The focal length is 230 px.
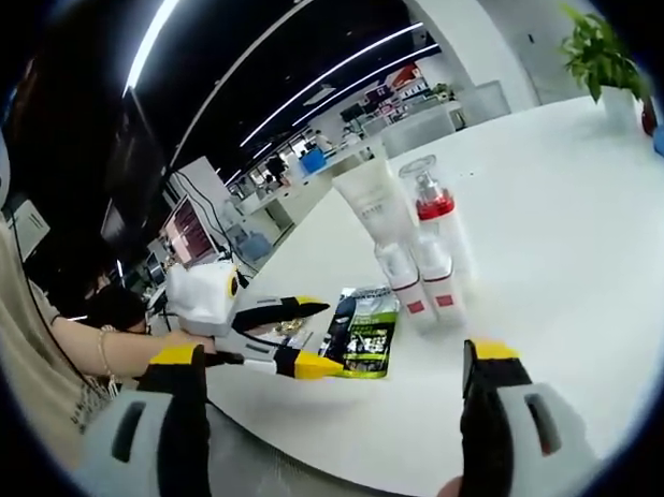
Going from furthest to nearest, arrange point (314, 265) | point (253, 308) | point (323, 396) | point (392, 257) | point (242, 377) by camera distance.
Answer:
point (314, 265) → point (242, 377) → point (253, 308) → point (323, 396) → point (392, 257)

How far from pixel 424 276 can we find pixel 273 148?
18.981ft

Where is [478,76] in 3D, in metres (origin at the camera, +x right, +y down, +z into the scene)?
(1.513, -1.768, 1.435)

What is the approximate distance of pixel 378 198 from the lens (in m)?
0.21

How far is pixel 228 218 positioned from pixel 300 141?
284.0 centimetres

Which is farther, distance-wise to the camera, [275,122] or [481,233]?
[275,122]

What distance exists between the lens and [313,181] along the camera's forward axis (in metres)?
2.76

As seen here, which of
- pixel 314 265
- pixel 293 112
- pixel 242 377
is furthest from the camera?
pixel 293 112

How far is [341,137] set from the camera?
523.1 cm

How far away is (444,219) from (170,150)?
15.238 ft

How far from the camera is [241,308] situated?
26.1cm

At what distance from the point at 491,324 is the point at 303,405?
239 mm

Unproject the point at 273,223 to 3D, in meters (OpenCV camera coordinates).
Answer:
(-1.050, -0.442, 3.948)

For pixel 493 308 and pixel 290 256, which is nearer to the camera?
pixel 493 308

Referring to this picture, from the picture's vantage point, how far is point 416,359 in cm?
21.1

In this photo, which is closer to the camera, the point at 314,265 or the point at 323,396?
the point at 323,396

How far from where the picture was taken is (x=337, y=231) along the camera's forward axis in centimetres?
65.2

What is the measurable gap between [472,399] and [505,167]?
1.749ft

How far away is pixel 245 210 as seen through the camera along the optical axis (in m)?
3.75

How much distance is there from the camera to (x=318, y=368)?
7.85 inches

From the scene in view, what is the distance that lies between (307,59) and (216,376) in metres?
4.42

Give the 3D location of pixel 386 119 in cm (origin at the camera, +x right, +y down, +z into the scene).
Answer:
(87.5, -208.2, 315.3)

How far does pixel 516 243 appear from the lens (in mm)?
235
